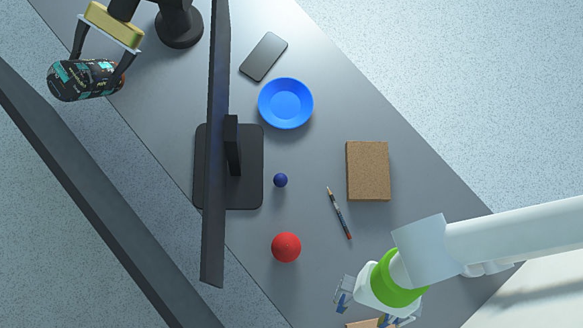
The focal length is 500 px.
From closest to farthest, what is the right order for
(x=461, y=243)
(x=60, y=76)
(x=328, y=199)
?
(x=461, y=243) < (x=60, y=76) < (x=328, y=199)

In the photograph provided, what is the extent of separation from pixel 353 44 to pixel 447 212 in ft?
3.406

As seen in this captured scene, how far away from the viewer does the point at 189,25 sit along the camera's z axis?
49.77 inches

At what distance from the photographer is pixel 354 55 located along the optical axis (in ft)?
6.705

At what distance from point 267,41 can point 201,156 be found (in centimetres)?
35.8

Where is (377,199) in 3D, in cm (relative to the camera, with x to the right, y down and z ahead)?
(20.8, 8.5, 119.3)

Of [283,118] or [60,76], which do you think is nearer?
[60,76]

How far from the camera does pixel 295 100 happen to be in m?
1.279

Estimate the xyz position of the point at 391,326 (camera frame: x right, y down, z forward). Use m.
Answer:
(0.226, 0.367, 1.121)

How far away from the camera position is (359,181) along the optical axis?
1.201 m

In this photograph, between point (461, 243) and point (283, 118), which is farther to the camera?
point (283, 118)

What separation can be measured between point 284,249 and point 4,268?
1.172 m

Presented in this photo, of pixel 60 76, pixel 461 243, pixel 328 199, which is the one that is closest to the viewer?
pixel 461 243

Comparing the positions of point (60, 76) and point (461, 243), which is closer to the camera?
point (461, 243)

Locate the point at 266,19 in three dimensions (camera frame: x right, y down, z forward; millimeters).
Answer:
(-68, -390, 1341)

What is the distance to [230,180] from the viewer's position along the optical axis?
120.4 cm

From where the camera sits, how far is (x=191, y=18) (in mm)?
1258

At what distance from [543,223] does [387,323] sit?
35.0cm

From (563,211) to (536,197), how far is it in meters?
1.592

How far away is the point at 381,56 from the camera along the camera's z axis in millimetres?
2051

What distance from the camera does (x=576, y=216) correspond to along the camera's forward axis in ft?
1.607

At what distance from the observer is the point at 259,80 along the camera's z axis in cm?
128.3

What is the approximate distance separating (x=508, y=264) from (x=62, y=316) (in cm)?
143.8
